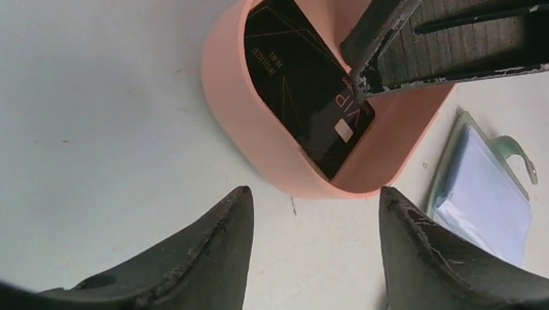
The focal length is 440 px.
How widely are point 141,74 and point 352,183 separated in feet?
0.339

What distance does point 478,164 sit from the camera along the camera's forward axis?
283mm

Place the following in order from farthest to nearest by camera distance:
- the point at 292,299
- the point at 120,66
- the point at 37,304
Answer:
the point at 292,299 → the point at 120,66 → the point at 37,304

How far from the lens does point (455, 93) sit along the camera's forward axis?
0.301 meters

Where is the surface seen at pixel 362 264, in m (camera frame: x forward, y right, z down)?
(0.233, 0.047, 0.058)

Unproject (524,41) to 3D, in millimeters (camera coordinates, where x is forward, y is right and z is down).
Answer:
(162, 98, -45)

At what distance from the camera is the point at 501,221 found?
0.950ft

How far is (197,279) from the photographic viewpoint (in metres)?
0.084

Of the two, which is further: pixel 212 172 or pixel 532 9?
pixel 212 172

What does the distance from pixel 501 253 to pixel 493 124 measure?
0.099m

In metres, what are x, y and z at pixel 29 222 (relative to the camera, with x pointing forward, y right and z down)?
(0.156, -0.081, 0.022)

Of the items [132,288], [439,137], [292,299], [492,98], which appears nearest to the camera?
[132,288]

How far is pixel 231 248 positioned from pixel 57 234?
0.080 meters

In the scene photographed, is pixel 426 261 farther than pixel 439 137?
No

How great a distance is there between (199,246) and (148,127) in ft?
0.319

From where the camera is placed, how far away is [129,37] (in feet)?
0.597

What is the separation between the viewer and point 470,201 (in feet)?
0.893

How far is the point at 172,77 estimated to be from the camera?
189 millimetres

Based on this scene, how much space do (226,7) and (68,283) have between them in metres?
0.132

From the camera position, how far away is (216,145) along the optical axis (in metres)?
0.196

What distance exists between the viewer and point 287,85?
0.703 feet

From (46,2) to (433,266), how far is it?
16.1 centimetres

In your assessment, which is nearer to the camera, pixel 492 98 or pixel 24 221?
pixel 24 221
